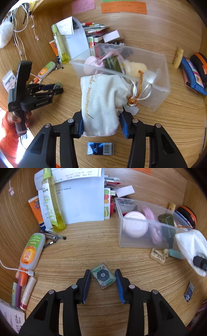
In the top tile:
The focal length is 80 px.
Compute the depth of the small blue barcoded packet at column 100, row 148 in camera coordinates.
~113 mm.
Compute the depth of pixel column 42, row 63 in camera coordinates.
~334 mm.
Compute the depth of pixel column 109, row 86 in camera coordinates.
~98 mm.
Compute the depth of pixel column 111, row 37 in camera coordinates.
~283 mm.
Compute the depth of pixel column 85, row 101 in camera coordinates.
~90 mm.
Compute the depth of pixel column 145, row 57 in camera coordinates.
~226 mm.
